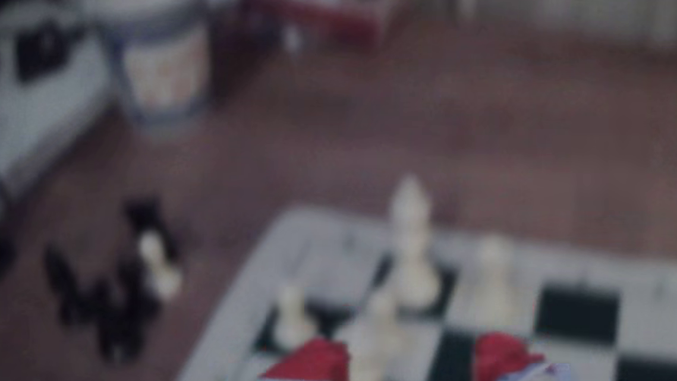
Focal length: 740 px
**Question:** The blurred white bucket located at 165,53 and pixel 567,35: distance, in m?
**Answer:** around 0.290 meters

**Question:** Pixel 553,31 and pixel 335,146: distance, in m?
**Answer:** around 0.210 meters

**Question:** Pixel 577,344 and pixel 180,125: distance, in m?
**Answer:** around 0.270 meters

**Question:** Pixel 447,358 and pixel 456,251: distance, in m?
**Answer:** around 0.065 meters

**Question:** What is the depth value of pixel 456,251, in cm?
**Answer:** around 33.8 centimeters

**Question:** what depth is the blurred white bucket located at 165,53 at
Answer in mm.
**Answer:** around 403 millimeters

